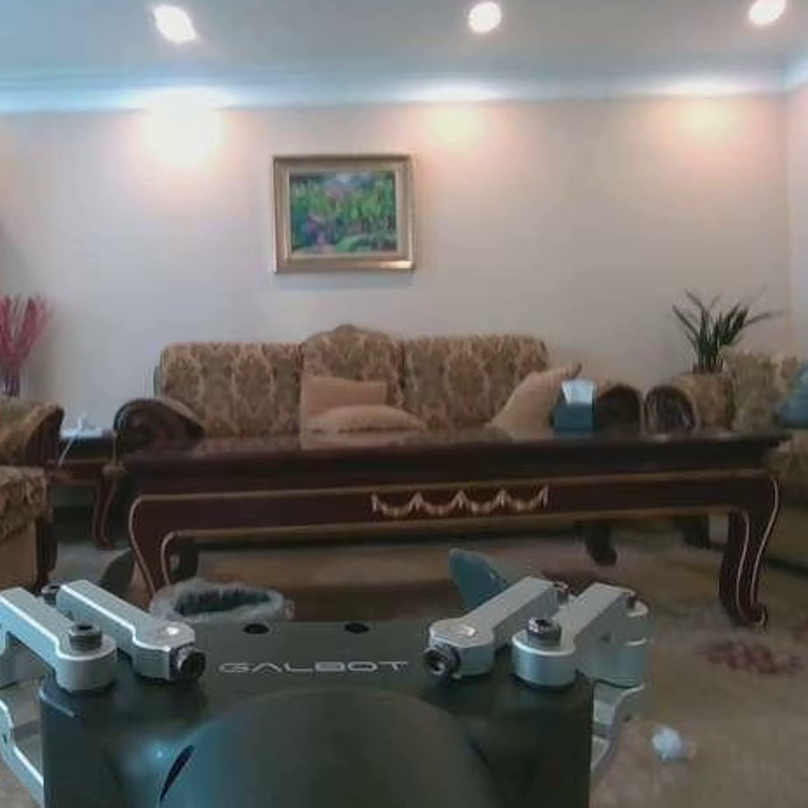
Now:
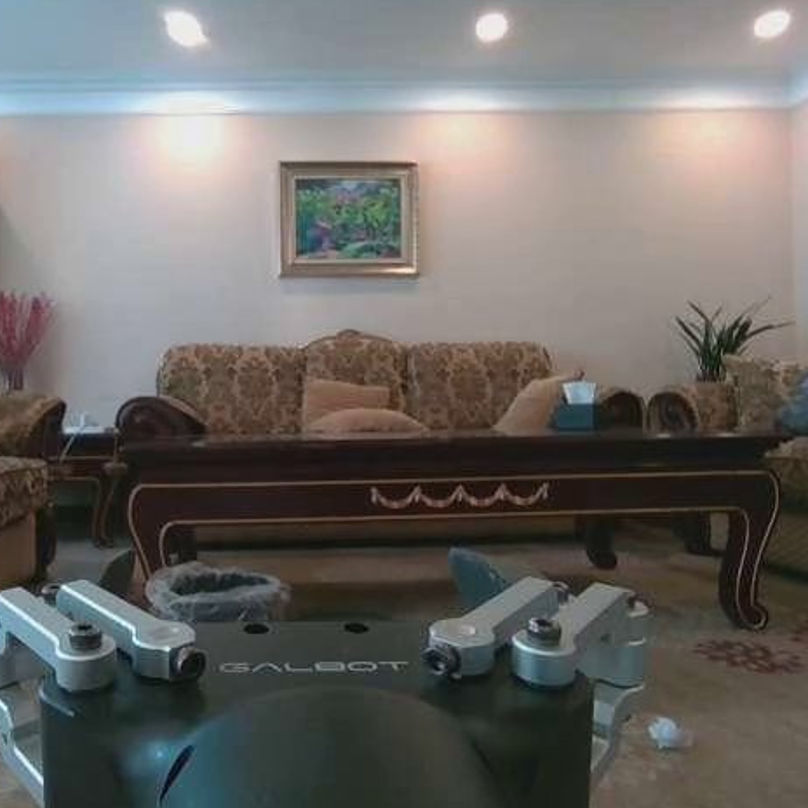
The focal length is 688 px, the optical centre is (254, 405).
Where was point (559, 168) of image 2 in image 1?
[554, 158]
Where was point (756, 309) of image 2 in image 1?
[753, 298]
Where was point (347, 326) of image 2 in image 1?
[344, 321]
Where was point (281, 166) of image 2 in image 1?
[274, 160]
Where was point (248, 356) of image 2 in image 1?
[245, 354]
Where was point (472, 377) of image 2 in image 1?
[470, 371]
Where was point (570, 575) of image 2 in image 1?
[570, 573]
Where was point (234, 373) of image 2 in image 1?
[231, 372]
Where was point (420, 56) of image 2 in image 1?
[413, 47]
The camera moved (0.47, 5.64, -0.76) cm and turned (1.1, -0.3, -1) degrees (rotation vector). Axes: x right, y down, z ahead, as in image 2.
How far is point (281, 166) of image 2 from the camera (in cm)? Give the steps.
In image 1: (274, 160)
Lens distortion: small
Without the rotation = (274, 160) rotated by (-1.1, 0.3, 1) degrees = (282, 175)
Parallax in y = 175 − 166 = 9 px, too small to triangulate
Depth by eye ≈ 392.6 cm
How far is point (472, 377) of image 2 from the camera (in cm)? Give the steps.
In image 1: (470, 371)
Lens distortion: small
Without the rotation = (470, 371) rotated by (-1.1, 0.3, 1) degrees = (474, 388)
Parallax in y = 388 − 377 = 11 px
Pixels from centre = 388 − 405 = -17 px
Depth = (focal length × move down − pixels from centre × move ahead) / parallax = (688 × 5.64 − (-17) × (-0.76)) / 11 = (3880.32 − 12.92) / 11 = 3867.4 / 11 = 351.6 cm
